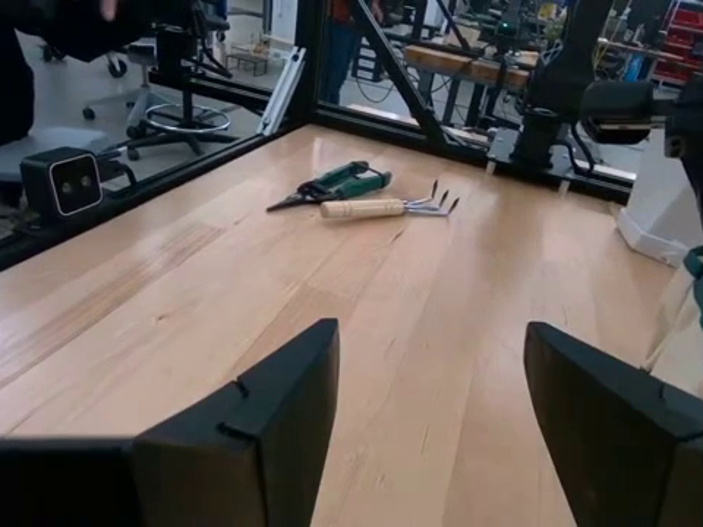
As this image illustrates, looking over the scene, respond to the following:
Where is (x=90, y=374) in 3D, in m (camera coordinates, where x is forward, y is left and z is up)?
(0.279, 0.146, -0.062)

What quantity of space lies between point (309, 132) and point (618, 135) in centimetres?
49.1

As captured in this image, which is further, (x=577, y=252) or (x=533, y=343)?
(x=577, y=252)

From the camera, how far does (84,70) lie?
3873 mm

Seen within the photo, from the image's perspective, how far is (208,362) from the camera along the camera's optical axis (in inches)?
11.66

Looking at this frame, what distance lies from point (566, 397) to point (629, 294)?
0.412m

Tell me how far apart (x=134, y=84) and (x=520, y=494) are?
13.520 ft

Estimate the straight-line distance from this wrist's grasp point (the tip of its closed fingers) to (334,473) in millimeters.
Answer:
162

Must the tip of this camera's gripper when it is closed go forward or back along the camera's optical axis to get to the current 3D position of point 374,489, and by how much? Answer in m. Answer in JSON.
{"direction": "forward", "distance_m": 0.128}

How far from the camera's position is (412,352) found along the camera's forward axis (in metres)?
0.326

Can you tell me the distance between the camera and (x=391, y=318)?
0.356 meters

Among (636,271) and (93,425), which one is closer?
(93,425)

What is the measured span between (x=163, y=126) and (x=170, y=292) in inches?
103.92

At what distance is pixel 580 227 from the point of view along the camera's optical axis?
0.549 m

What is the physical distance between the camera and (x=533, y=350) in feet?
0.321

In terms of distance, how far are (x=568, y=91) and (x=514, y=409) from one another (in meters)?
0.482

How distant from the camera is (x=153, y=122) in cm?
275.2

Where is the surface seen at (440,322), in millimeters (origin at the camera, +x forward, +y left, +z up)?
(357, -68, -45)

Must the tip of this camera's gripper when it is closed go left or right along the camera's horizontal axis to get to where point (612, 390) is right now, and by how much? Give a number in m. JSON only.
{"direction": "right", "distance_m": 0.019}

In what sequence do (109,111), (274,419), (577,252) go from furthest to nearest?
1. (109,111)
2. (577,252)
3. (274,419)

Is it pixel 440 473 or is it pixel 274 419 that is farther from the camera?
pixel 440 473

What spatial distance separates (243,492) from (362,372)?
252 millimetres

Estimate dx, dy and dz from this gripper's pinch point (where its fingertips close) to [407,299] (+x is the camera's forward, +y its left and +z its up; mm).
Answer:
(271, -26, -11)

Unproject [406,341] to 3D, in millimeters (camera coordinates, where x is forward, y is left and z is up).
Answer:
(335, -39, -55)

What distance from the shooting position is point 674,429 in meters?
0.057

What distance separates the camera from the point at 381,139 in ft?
2.396

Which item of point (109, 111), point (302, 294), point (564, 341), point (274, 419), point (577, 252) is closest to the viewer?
point (274, 419)
